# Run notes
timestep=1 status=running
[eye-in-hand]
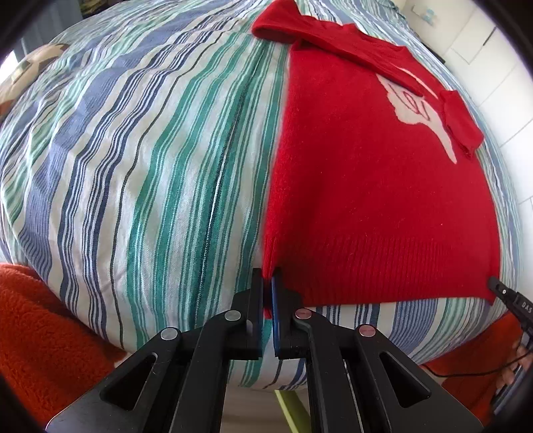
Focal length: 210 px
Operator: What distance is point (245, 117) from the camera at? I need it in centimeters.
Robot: About 14 centimetres.
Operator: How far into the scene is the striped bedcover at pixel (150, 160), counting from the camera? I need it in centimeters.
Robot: About 12 centimetres.
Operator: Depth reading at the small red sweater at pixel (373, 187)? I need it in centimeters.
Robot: About 13 centimetres.
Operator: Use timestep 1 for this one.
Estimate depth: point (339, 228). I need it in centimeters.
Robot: About 12 centimetres.
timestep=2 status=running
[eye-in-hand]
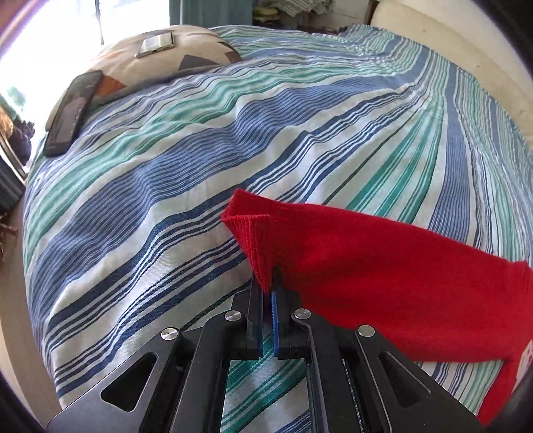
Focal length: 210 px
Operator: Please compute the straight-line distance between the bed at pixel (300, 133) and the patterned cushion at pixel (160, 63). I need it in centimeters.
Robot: About 27 centimetres.
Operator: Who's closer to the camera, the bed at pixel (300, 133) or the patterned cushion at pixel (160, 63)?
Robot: The bed.
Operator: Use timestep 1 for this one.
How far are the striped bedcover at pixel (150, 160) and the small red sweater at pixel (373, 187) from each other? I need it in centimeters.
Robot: About 16 centimetres.
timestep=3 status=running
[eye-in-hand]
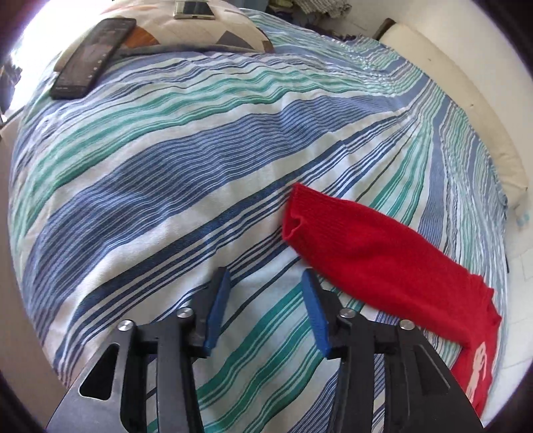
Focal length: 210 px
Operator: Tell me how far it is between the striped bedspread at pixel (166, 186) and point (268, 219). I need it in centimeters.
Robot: About 7 centimetres.
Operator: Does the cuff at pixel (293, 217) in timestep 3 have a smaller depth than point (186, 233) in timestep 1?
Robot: No.
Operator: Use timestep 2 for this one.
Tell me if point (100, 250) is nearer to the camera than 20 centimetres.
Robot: Yes.
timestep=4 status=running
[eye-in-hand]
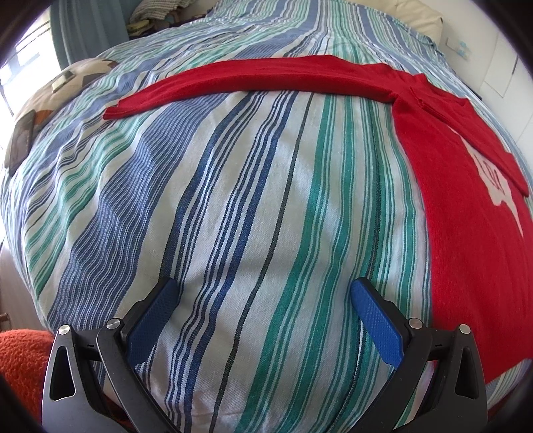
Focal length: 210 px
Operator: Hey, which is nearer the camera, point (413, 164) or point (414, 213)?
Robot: Point (414, 213).
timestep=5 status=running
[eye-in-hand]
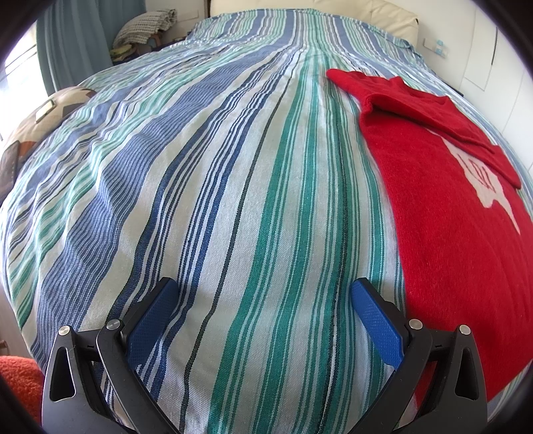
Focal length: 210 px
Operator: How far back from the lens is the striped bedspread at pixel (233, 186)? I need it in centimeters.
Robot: About 12 centimetres.
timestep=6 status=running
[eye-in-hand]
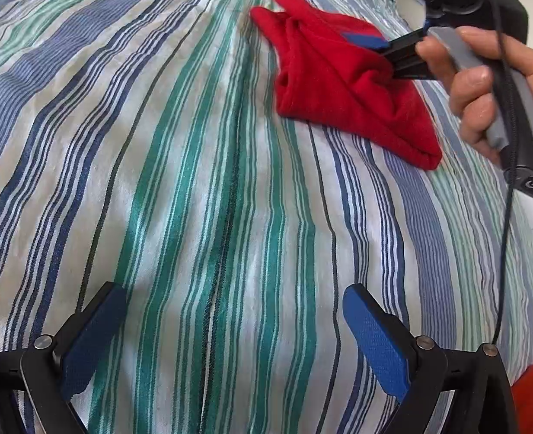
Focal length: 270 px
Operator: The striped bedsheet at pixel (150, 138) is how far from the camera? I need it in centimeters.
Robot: About 13 centimetres.
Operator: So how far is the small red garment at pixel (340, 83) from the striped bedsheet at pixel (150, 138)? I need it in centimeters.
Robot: About 16 centimetres.
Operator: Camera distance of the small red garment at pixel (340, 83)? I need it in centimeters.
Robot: About 20 centimetres.
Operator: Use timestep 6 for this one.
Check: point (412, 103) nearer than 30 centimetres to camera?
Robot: Yes.
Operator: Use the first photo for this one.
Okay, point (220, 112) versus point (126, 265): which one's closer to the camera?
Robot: Point (126, 265).
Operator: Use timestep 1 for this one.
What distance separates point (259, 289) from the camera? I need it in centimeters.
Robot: About 9 centimetres.
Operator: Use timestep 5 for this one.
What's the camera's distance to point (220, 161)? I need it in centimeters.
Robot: About 13 centimetres.
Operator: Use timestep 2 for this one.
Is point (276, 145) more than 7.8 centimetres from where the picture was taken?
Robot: Yes.
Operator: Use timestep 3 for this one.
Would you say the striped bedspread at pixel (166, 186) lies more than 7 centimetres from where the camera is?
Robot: Yes.
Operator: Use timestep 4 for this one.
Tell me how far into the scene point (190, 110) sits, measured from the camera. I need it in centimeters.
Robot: About 15 centimetres.
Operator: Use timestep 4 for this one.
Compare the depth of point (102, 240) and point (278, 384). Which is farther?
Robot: Point (102, 240).
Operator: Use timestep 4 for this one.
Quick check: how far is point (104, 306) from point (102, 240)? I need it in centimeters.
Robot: About 4 centimetres.
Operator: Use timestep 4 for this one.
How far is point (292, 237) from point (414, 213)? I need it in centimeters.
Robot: About 9 centimetres.
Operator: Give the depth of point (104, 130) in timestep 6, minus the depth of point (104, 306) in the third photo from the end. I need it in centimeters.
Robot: 4 centimetres.
